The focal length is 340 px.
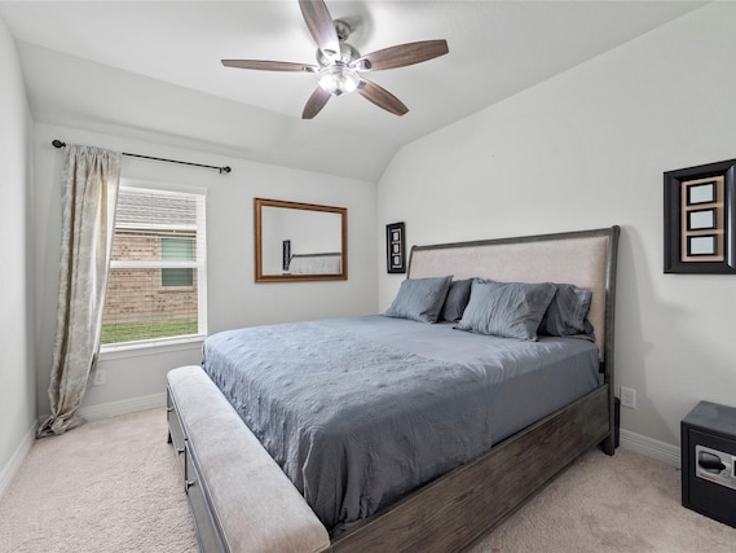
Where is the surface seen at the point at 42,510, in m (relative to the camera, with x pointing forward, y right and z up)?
(1.76, -1.69, -1.21)

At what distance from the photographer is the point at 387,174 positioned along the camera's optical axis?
14.8 ft

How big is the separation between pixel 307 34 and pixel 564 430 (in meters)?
2.87

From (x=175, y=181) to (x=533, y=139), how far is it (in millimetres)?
3307

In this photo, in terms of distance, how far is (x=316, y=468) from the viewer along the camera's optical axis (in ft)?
3.42

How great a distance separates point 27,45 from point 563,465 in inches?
170

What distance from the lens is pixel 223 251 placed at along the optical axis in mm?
3543

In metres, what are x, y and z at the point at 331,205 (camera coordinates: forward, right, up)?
(4.32, -0.47, 0.91)

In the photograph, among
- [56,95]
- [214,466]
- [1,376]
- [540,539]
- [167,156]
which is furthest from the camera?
[167,156]

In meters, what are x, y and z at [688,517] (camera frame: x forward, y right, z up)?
(1.68, 1.60, -1.20)

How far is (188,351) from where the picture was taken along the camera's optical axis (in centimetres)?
334

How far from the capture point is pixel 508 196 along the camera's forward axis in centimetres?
308

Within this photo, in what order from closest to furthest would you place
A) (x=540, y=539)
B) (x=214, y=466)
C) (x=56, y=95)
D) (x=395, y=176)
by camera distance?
1. (x=214, y=466)
2. (x=540, y=539)
3. (x=56, y=95)
4. (x=395, y=176)

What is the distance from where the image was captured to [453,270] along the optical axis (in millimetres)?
3423

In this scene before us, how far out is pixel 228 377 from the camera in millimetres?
1920

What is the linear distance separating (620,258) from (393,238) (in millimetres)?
2515

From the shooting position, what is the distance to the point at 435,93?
2977mm

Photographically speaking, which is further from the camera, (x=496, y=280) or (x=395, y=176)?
(x=395, y=176)

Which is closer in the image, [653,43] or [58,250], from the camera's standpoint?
[653,43]

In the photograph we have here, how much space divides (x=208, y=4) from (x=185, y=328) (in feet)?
9.00

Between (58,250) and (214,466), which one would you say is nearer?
(214,466)

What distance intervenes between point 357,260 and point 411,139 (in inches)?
65.5

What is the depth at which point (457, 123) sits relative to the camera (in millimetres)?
3526
